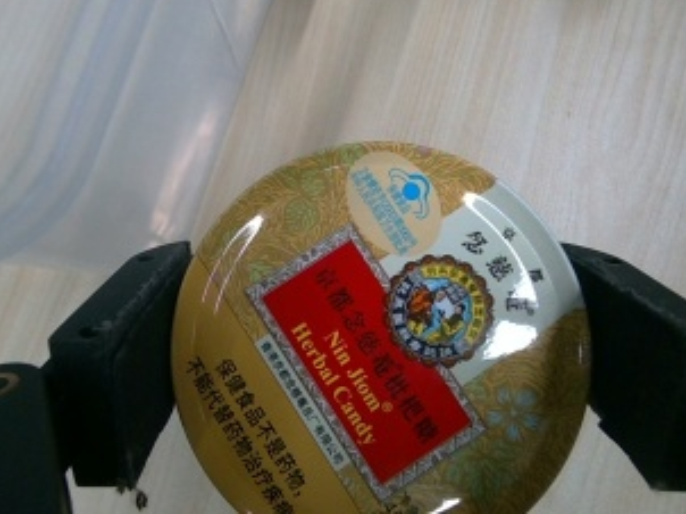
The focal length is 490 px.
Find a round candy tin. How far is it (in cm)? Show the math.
Location: (382, 360)
Edge pixels: (176, 328), (587, 328)
Size in pixels = 587 − 176 = 411 px
Actual size ≈ 6.7 cm
Distance from the camera = focal length × actual size / size in pixels = 490 × 6.7 / 411 = 8.0 cm
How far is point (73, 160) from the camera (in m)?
0.205
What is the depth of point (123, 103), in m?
0.209
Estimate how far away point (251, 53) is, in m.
0.210
